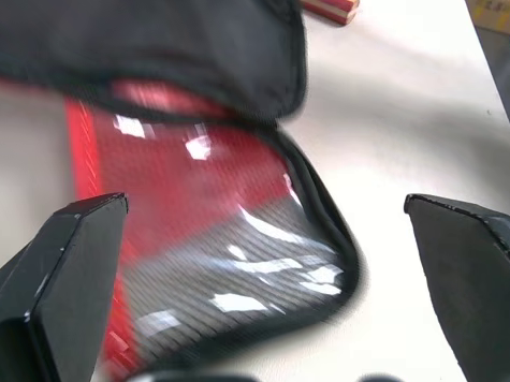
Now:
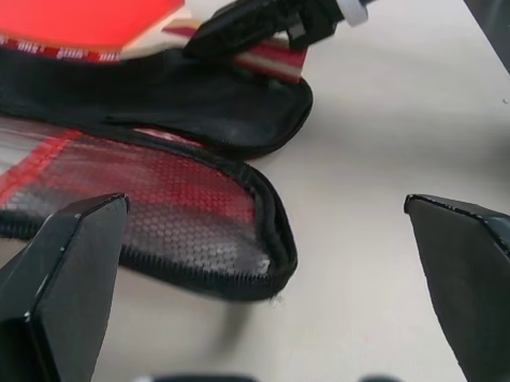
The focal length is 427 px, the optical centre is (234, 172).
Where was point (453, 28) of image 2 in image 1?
[462, 55]
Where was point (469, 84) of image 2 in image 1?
[464, 105]
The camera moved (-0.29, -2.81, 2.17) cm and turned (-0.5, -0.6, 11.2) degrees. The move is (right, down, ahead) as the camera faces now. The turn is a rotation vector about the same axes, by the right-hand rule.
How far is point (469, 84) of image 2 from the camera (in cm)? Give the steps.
Match in image 1: (464, 105)
Lens distortion: small
Corrected for the turn = (464, 105) rotated by (0.5, 0.6, -11.2) degrees = (452, 57)
Shift in y = 57 - 84 = -27 px
Pixels from centre = 57 - 172 = -115 px
Depth = (focal length * move down - pixels from centre * move ahead) / shift = (427 * (-2.81) - (-115) * 2.17) / (-27) = (-1199.87 - (-249.55)) / (-27) = -950.32 / (-27) = 35.2 cm
